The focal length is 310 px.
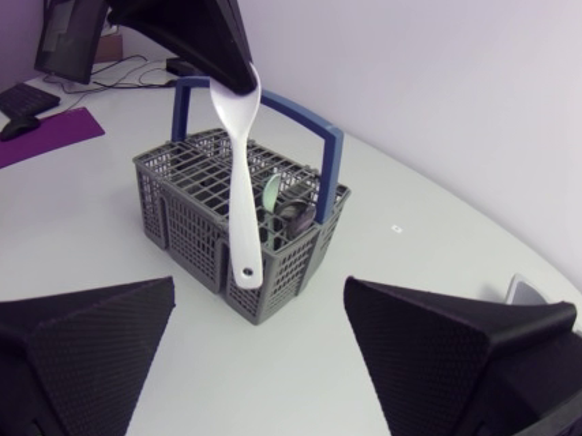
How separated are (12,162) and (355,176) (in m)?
0.748

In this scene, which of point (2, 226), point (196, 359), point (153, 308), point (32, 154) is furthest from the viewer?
point (32, 154)

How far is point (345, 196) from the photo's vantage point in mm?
340

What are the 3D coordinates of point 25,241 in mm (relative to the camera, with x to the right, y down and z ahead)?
(-382, 40, 326)

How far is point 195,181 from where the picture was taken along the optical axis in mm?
308

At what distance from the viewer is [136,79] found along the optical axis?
984 millimetres

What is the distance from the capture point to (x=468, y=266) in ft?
1.543

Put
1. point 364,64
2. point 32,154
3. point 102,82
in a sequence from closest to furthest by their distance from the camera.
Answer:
point 32,154 → point 364,64 → point 102,82

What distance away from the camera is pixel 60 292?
28.9 centimetres

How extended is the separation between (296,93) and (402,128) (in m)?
0.361

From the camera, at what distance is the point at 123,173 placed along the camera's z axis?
499 millimetres

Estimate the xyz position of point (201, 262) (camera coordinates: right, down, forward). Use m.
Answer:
(-0.099, 0.050, 0.331)

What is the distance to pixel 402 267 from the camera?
1.456 feet

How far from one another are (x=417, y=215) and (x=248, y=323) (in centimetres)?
39.2

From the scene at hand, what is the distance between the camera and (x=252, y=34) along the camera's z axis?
3.037 ft

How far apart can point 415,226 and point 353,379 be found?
0.324m

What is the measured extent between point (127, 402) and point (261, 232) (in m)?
0.216

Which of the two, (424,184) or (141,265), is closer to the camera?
(141,265)

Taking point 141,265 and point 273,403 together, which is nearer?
point 273,403

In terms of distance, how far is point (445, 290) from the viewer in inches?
16.43

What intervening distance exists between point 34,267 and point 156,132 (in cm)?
43.8

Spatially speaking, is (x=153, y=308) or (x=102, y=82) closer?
(x=153, y=308)

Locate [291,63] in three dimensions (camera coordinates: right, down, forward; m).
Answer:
(0.007, -0.476, 0.873)
